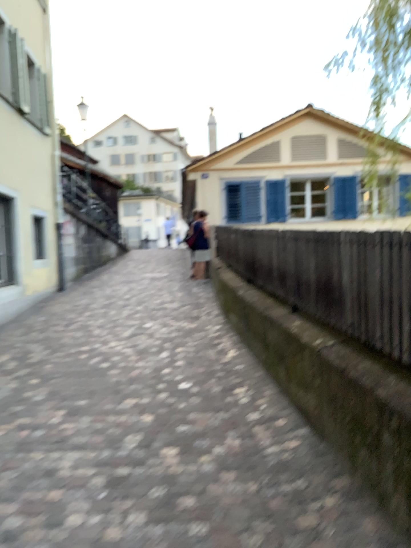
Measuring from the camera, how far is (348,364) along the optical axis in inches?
93.6

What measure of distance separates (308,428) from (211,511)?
38.7 inches

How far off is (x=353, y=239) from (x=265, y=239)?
1934 mm

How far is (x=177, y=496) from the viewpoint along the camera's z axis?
91.5 inches

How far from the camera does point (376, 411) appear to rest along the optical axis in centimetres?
210

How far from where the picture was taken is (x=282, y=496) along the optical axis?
2.30m

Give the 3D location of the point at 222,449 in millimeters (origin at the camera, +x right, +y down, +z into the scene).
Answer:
(109, 1100, 2789)

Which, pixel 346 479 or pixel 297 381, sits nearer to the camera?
pixel 346 479

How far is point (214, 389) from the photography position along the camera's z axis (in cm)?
374

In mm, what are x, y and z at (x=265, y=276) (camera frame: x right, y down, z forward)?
(609, 81, 4602)

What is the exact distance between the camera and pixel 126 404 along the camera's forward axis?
3457 millimetres

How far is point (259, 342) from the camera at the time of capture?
14.7ft

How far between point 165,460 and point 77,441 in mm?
610

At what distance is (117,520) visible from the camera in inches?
84.4

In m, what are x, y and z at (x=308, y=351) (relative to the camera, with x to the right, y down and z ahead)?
(0.66, 0.53, 2.95)

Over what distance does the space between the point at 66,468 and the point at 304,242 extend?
2.11m

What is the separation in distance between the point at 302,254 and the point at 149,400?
5.25 feet

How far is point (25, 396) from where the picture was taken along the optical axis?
362 centimetres

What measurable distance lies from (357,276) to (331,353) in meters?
0.48
